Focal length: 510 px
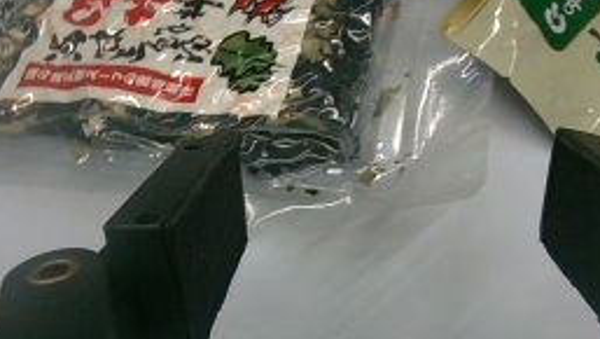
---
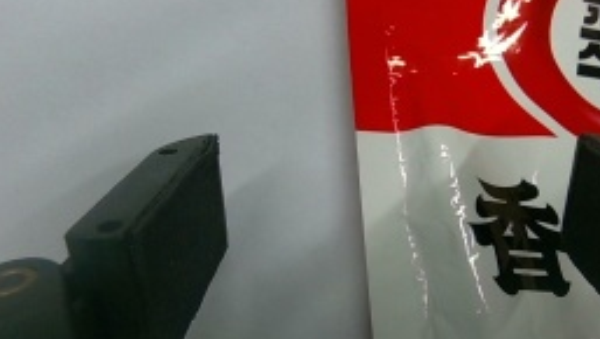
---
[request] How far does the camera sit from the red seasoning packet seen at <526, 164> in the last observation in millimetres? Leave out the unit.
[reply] 113
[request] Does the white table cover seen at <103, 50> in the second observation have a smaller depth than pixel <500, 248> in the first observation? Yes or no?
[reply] Yes
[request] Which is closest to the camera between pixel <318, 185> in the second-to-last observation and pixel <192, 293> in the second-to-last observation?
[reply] pixel <192, 293> in the second-to-last observation
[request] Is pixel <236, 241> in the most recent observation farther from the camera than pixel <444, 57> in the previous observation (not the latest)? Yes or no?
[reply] No
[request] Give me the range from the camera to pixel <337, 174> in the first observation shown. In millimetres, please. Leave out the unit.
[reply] 179
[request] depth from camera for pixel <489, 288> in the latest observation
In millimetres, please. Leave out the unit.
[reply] 97
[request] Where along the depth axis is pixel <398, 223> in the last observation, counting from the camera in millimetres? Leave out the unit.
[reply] 110
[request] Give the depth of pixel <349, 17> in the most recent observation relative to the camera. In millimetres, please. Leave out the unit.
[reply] 119
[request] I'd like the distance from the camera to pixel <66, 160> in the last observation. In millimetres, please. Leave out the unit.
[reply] 113
